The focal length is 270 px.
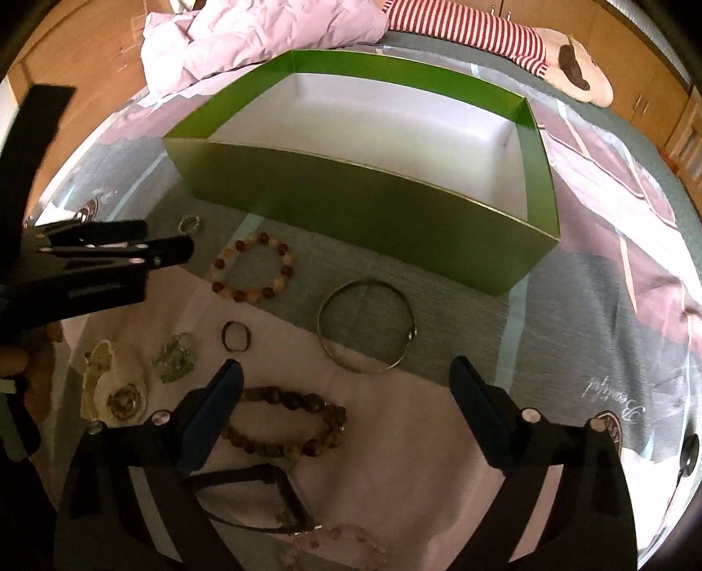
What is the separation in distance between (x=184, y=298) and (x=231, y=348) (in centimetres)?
5.6

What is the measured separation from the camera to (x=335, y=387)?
14.4 centimetres

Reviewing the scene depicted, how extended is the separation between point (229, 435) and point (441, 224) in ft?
0.545

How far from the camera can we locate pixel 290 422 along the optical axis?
0.135 metres

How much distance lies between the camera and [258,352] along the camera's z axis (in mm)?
153

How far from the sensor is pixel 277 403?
139mm

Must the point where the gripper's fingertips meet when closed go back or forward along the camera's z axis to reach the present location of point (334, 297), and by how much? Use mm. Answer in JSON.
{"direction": "forward", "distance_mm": 38}

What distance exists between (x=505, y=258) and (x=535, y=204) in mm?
56

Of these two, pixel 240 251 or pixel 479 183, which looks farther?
pixel 479 183

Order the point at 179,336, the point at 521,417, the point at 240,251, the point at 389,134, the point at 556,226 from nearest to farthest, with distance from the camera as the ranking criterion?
1. the point at 521,417
2. the point at 556,226
3. the point at 179,336
4. the point at 240,251
5. the point at 389,134

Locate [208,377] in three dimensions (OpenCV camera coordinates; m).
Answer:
(-0.086, 0.057, 0.145)

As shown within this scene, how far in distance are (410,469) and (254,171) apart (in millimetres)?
197

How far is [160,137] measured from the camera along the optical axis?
0.274 m

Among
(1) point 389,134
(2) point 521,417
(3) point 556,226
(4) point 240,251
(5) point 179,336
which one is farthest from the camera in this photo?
(1) point 389,134

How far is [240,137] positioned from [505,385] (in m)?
0.310

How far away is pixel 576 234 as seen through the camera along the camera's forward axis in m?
0.181

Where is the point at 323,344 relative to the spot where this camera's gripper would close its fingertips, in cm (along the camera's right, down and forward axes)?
(-1.5, -0.2, 2.5)

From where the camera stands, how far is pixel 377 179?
0.399 feet

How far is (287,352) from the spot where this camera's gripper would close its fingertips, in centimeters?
4.3

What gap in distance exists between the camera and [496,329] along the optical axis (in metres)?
0.155

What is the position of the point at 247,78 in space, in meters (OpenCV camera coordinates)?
(-0.099, -0.206, 0.197)

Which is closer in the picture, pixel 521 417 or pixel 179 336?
pixel 521 417

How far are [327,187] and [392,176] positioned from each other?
4.0 cm

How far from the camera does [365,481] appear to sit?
0.119 meters

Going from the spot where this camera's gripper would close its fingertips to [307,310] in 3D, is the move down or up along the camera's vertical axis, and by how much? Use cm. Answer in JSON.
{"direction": "up", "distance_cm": 2.1}

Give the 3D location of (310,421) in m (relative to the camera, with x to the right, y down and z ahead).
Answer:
(-0.020, 0.075, 0.135)
